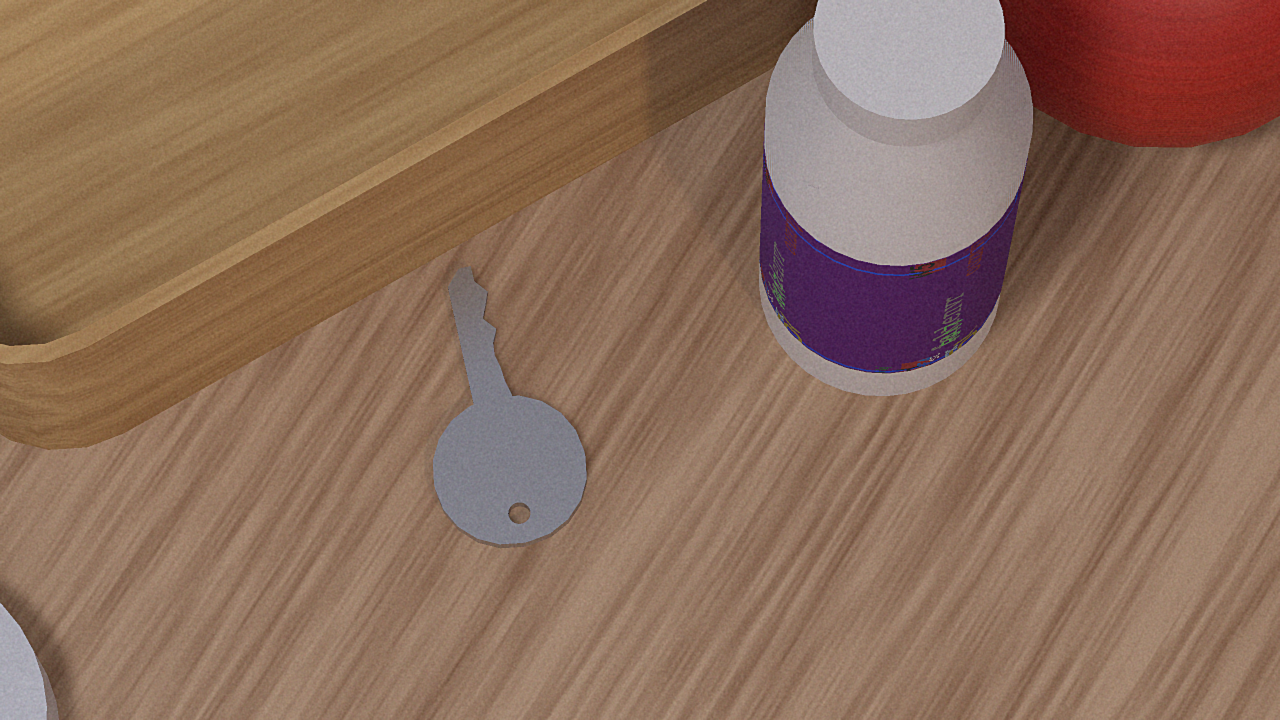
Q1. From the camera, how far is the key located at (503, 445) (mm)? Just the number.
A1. 889

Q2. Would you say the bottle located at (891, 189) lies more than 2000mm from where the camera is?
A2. No

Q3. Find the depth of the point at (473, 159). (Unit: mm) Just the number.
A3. 865

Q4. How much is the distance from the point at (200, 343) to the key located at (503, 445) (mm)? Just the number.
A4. 59

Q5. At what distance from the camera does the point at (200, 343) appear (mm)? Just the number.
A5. 873

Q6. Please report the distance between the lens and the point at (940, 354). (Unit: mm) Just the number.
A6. 877

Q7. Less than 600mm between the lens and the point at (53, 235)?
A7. No

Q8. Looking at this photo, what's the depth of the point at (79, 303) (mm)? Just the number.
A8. 898

